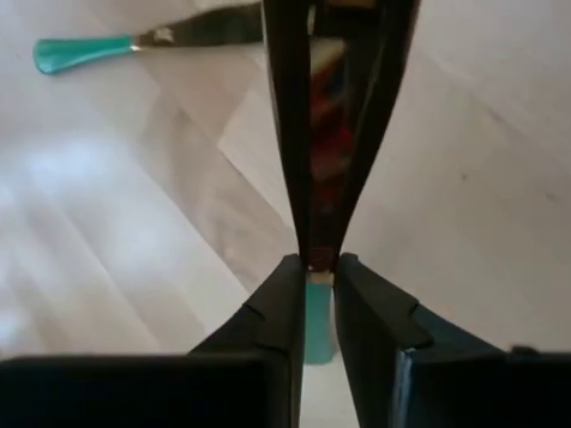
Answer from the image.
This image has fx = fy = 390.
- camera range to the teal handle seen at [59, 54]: 25 centimetres.
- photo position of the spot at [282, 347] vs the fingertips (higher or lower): Lower.
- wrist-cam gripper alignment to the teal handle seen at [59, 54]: Left: 15 centimetres, up: 6 centimetres.
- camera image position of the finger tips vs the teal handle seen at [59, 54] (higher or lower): Lower.
